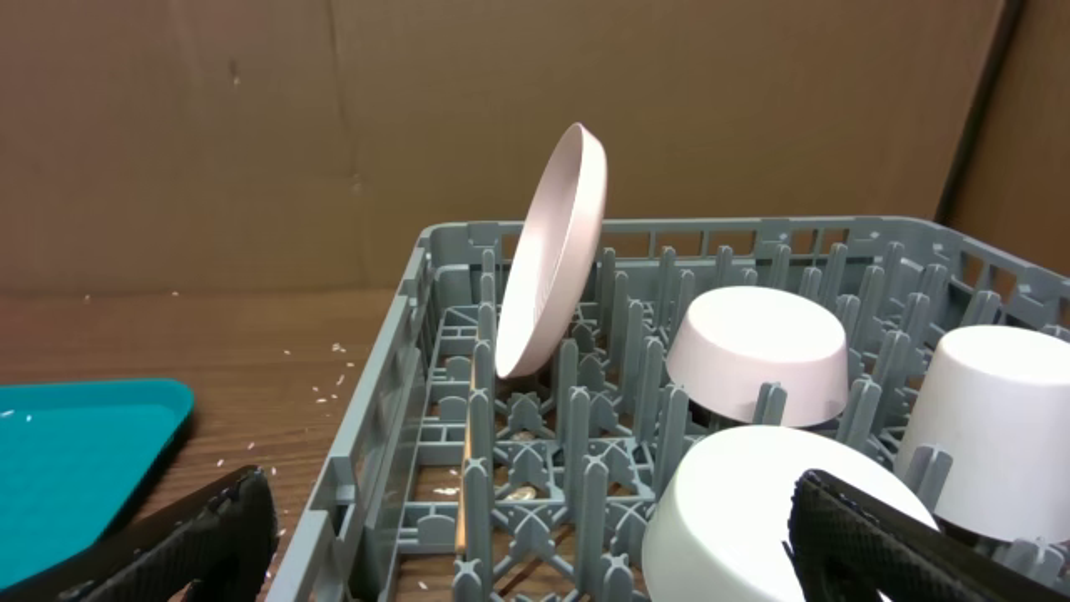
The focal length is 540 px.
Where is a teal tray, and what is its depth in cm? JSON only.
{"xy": [87, 432], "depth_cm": 39.1}
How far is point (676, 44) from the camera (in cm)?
53.8
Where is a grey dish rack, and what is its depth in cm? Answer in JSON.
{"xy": [361, 525], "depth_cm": 23.8}
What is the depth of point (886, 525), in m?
0.071
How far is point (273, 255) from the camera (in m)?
0.608
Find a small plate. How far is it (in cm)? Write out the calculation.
Pixel: (529, 343)
Opposite edges: (519, 375), (590, 135)
Size in the image = sqrt((590 - 519)^2 + (375 - 135)^2) = 250 px
Physical size: about 15.5 cm
Depth = focal length * physical size / size in the image = 540 * 15.5 / 250 = 33.5 cm
